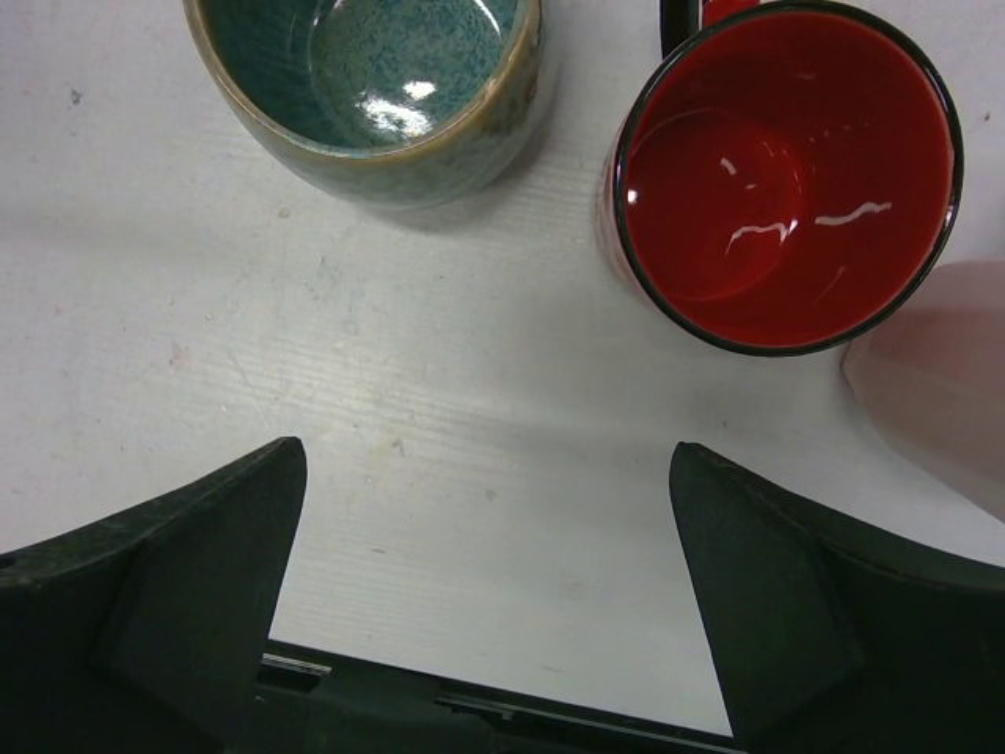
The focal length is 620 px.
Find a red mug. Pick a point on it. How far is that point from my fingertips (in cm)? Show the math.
Where the fingertips would meet: at (487, 453), depth ≈ 14.9 cm
Red mug: at (782, 181), depth ≈ 23.0 cm
Forward = object depth - fingertip depth = 23.0 - 14.9 = 8.1 cm
Right of the fingertips ≈ 10.9 cm
Down from the fingertips ≈ -9.1 cm
Straight-line distance = √(forward² + right² + down²) = √(8.1² + 10.9² + (-9.1)²) = 16.3 cm
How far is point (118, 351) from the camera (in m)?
0.262
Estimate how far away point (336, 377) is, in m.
0.260
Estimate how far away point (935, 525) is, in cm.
25.9
